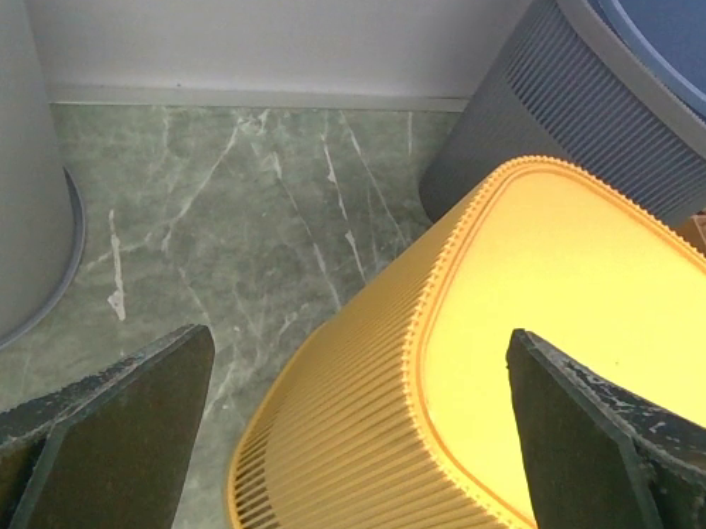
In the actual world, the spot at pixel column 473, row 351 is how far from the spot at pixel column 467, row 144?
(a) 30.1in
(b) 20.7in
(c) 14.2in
c
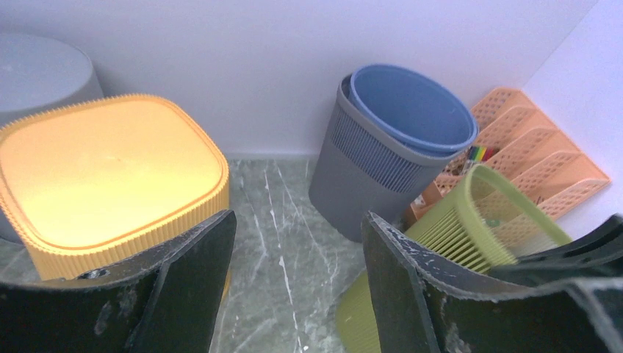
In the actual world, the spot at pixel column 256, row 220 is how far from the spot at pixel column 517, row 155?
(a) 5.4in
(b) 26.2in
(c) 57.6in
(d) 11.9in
b
